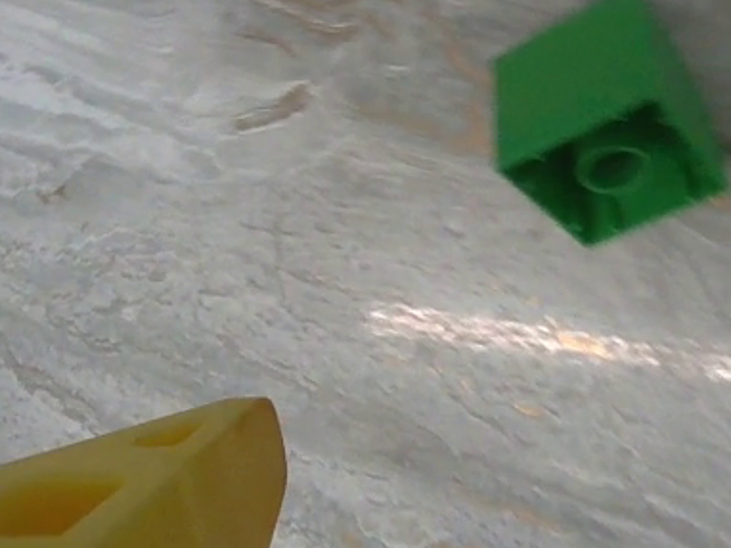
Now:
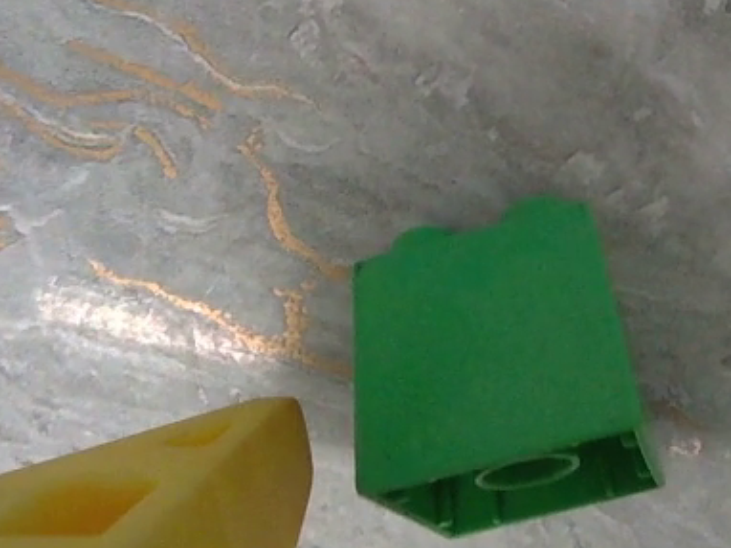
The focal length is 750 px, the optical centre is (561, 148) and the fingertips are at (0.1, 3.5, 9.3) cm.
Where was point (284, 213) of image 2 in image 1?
[456, 51]
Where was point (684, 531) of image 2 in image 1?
out of view
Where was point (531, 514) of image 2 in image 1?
[638, 221]
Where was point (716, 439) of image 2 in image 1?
out of view
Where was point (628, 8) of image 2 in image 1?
out of view
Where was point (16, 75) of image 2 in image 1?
out of view
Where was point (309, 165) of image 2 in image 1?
[466, 15]
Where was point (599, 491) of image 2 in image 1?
[682, 197]
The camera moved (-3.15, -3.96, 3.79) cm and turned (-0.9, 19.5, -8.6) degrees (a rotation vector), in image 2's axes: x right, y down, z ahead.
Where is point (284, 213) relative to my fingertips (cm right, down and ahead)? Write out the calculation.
Same point in image 1: (456, 51)
Lens distortion: small
Corrected for the turn = (456, 51) rotated by (0.9, -19.5, 8.6) degrees = (191, -10)
Shift in y = -10 - 213 = -223 px
Pixels from centre = -10 - 148 = -158 px
Depth = (focal length * move down - pixels from centre * move ahead) / shift = (750 * (-3.96) - (-158) * 3.79) / (-223) = (-2970 - (-598.82)) / (-223) = -2371.18 / (-223) = 10.6 cm
Right of the camera = (x - centre x) * depth / focal length = (284 - 561) * 10.6 / 750 = -3.9 cm
Down from the camera = (y - centre y) * depth / focal length = (213 - 148) * 10.6 / 750 = 0.9 cm
From the fingertips = (right, down, depth) - fingertips = (-3.9, 0.9, 10.6) - (0.1, 3.5, 9.3) = (-4.0, -2.6, 1.3) cm
Between the fingers? no
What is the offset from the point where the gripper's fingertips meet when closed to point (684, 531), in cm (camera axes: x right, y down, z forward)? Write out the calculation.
Same point in image 1: out of view, so can't triangulate
Depth by eye: about 11.4 cm
Right of the camera = (x - centre x) * depth / focal length = (684 - 561) * 11.4 / 750 = 1.9 cm
Down from the camera = (y - centre y) * depth / focal length = (531 - 148) * 11.4 / 750 = 5.8 cm
From the fingertips = (right, down, depth) - fingertips = (1.9, 5.8, 11.4) - (0.1, 3.5, 9.3) = (1.8, 2.3, 2.1) cm
Between the fingers? no
